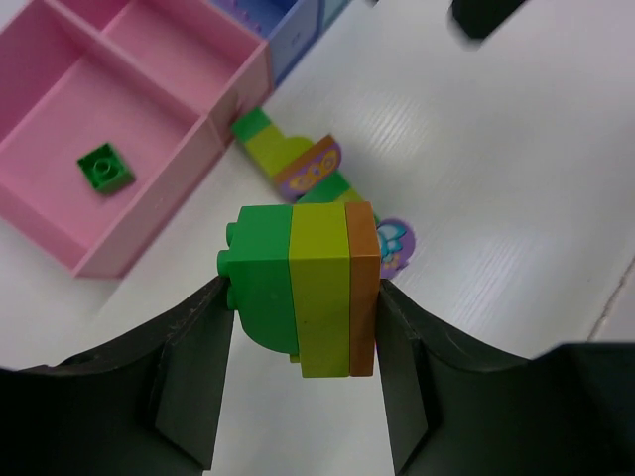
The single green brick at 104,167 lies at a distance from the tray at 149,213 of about 2.9 inches.
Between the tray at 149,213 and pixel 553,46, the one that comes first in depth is the tray at 149,213.
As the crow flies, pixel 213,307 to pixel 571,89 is 16.6 inches.
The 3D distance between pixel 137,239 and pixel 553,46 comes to 17.2 inches.
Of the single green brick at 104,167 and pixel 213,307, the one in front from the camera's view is pixel 213,307.
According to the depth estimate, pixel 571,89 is 15.1 inches from the camera.
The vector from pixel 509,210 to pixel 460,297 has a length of 3.8 inches.
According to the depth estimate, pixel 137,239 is 12.5 inches from the camera.
